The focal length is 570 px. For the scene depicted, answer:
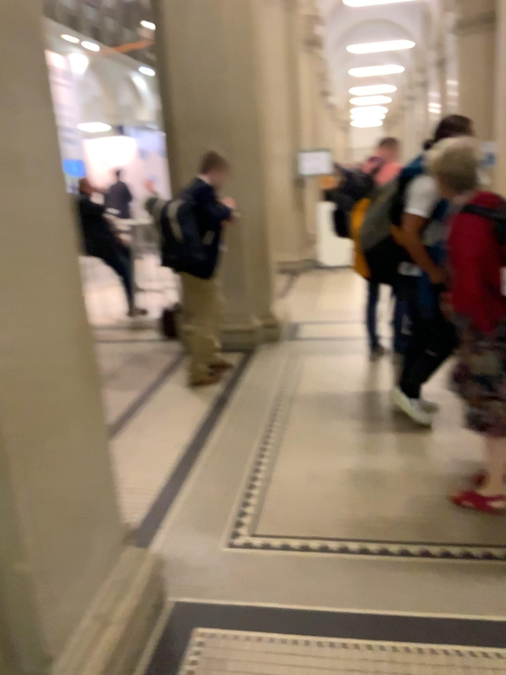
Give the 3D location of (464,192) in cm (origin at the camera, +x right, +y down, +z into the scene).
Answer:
(82, -56, 224)

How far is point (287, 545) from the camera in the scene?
2375 mm

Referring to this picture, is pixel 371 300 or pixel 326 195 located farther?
pixel 371 300

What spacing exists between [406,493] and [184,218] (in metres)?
2.25

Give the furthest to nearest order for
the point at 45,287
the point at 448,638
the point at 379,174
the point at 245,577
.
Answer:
the point at 379,174
the point at 245,577
the point at 448,638
the point at 45,287

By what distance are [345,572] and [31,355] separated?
4.81 ft

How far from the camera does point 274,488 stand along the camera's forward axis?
2832 mm

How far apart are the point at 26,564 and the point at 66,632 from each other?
0.99ft

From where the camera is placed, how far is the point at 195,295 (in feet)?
13.7

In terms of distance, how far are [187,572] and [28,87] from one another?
5.86 ft

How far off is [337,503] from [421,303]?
4.37 ft

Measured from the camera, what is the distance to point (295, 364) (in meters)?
4.64

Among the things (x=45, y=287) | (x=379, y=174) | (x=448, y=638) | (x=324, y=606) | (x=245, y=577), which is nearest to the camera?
(x=45, y=287)

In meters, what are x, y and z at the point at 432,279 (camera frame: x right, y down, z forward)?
(0.75, -0.23, 2.39)

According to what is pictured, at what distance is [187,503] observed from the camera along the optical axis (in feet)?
8.98

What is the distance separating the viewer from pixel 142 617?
1911mm

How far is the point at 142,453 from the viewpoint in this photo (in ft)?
10.8

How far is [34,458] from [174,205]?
2.68m

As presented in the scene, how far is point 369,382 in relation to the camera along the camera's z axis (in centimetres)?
414

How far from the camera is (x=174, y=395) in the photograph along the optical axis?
13.7 ft

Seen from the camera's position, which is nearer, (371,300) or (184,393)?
(184,393)

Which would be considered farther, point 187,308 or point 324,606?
point 187,308

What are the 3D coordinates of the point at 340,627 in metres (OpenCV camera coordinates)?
(0.29, 0.99, 1.94)
